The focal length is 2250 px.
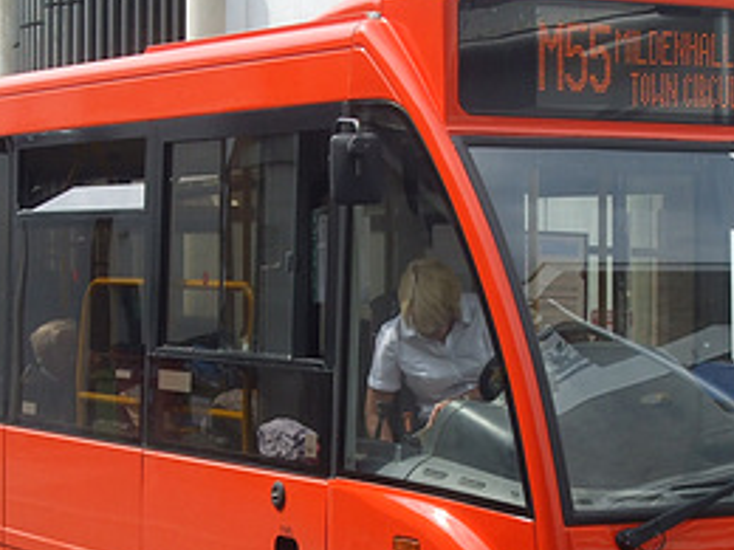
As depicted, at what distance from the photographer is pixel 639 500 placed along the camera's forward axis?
6.46 m

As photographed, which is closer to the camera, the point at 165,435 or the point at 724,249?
the point at 724,249

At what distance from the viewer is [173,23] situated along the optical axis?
83.4 ft

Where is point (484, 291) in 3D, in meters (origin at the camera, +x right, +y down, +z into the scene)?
(0.34, 0.05, 6.60)

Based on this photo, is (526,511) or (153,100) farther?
(153,100)

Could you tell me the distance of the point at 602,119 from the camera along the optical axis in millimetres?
6962

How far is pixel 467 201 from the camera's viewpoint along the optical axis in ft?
21.9

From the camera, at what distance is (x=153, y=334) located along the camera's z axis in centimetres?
839

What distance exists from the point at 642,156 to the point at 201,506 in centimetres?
212

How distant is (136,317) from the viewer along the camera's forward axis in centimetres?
852

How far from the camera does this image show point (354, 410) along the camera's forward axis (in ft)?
23.5

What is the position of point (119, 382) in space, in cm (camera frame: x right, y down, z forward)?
(-95, 41, 864)

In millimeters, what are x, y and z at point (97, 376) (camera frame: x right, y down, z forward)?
(-1057, 399, 8804)

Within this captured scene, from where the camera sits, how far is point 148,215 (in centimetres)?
848

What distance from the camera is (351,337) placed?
7182 mm

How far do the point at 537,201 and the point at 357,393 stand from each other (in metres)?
0.90

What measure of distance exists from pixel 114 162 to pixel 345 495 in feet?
7.19

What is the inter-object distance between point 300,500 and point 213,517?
621 millimetres

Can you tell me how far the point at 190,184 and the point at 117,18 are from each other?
1782 centimetres

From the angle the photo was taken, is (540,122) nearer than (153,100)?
Yes

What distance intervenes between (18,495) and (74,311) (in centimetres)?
92
